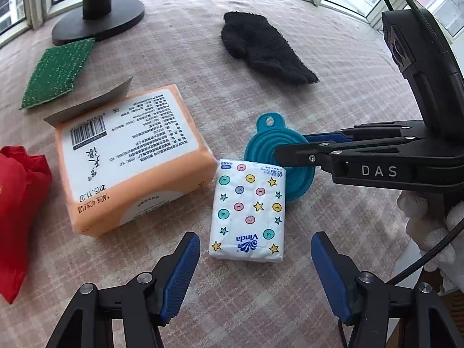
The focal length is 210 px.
- In which direction, rightward or leftward from the camera, would a sideways sweep of the small star-printed tissue pack at (248, 215) bring it into contact with the orange tissue pack at (128, 157)?
- leftward
- In a top-to-bottom list of what's in the photo, would the funnel be placed after the small star-printed tissue pack at (248, 215)?
- no
- Does dragging the orange tissue pack at (128, 157) rightward take it away from the middle of the image?
- no
- If a cord tied at the lens exactly reached the black glove, would it be too short for the small star-printed tissue pack at (248, 215)?
- no
- When handing tools across in bottom-to-top image order, which of the black glove or the funnel passes over first?
- the funnel
- Would the lens need a longer focus distance for the funnel than for the black glove?
- no
